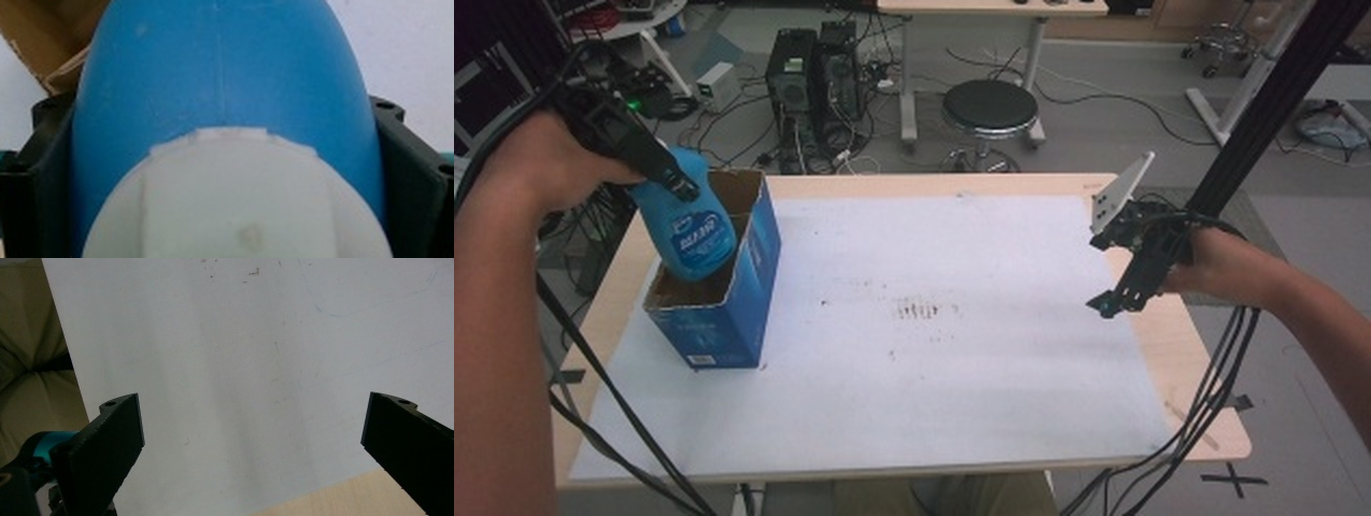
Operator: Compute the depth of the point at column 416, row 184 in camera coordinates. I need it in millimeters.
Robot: About 85 mm
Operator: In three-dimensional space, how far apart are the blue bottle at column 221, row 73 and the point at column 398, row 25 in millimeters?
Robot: About 342 mm
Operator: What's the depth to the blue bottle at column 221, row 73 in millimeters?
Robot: About 80 mm
